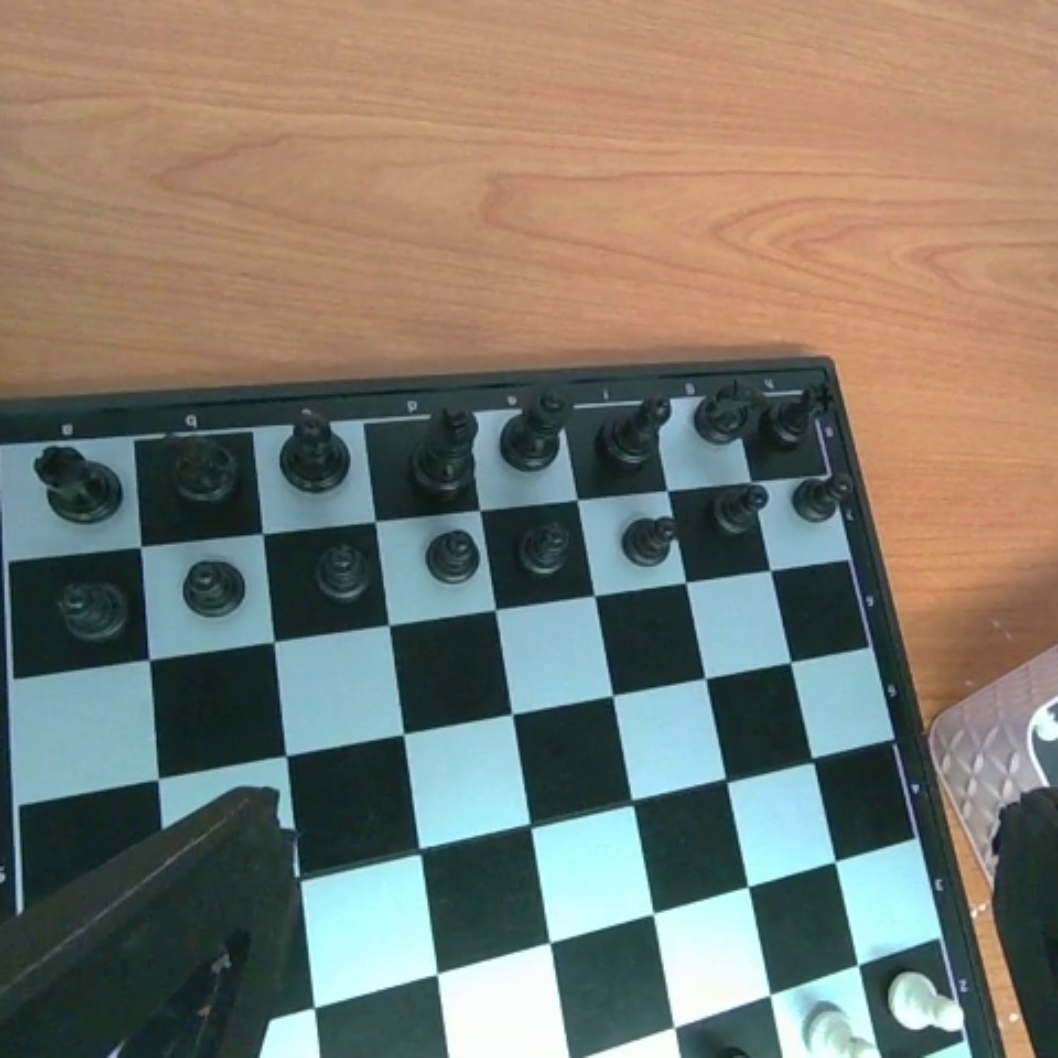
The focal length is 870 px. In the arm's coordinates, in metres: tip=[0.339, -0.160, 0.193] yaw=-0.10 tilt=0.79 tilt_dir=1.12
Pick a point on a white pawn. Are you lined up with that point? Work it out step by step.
White pawn: pixel (918, 1008)
Spot straight below the gripper: (460, 816)
Gap right in the picture ≈ 0.139 m
Gap up in the picture ≈ -0.057 m
Picture right, in the arm's axes = (cos(yaw), sin(yaw)) = (cos(-0.10), sin(-0.10)) = (0.995, -0.100)
Picture up, in the arm's axes = (-sin(yaw), cos(yaw)) = (0.100, 0.995)
Move = gap right × picture right + gap up × picture up = 0.139 × (0.995, -0.100) + (-0.057) × (0.100, 0.995) = (0.133, -0.071) m
Goal = tip + move = (0.339, -0.160) + (0.133, -0.071) = (0.472, -0.231) m
Distance to move = √(0.133² + (-0.071)²) = 0.151 m
Lined up (within 0.02 m)? 0.151 ≥ 0.02, so no
